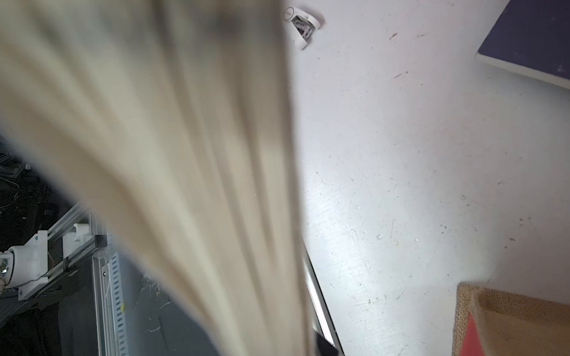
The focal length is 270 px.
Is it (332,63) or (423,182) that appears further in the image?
(332,63)

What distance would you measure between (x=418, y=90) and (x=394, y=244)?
188 mm

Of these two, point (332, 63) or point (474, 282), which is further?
point (332, 63)

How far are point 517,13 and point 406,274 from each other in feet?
0.933

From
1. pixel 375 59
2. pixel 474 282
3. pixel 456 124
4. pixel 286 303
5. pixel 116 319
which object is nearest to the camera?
pixel 286 303

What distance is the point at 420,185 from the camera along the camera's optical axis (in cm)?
33.7

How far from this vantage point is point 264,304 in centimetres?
6.1

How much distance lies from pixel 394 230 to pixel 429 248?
0.042m

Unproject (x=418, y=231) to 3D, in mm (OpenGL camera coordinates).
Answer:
(160, -59, -331)

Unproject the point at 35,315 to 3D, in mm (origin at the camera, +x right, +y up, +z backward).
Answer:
(-710, -365, -768)

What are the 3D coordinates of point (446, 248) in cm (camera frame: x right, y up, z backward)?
(18.3, -7.5, -31.5)

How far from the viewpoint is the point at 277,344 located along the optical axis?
6.5 cm

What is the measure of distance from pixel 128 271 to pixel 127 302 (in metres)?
0.063

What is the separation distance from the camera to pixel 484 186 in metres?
0.304

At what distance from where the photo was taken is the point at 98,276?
0.676 m

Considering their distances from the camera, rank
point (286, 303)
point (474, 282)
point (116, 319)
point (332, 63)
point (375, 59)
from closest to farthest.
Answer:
point (286, 303) → point (474, 282) → point (375, 59) → point (332, 63) → point (116, 319)

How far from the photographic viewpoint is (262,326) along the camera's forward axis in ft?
0.205

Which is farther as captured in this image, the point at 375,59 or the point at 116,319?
the point at 116,319

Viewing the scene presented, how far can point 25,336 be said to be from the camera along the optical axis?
2.348 ft

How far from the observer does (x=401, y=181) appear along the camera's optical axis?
1.143 feet

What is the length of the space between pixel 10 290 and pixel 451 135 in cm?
112.0

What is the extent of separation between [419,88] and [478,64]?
0.065 metres

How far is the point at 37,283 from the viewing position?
75.2cm
